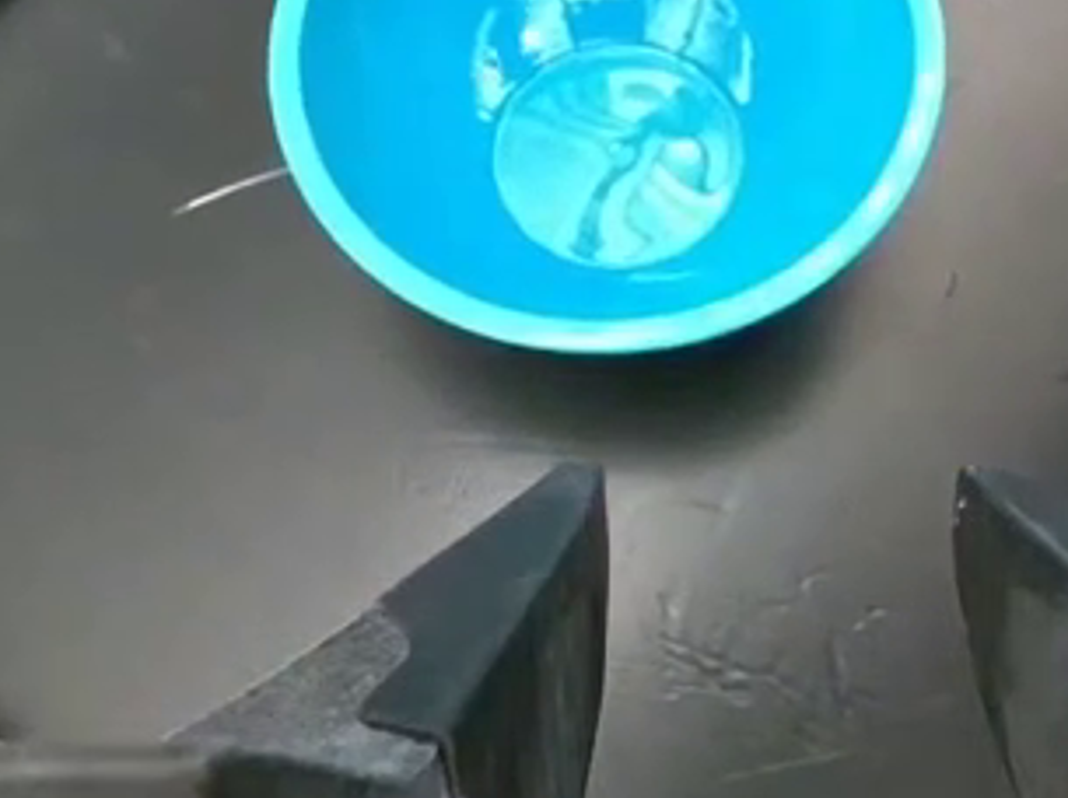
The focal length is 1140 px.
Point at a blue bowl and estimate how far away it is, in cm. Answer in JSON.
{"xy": [607, 33], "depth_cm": 33.3}
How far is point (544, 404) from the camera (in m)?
0.311
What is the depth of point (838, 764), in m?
0.278
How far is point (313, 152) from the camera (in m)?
0.255
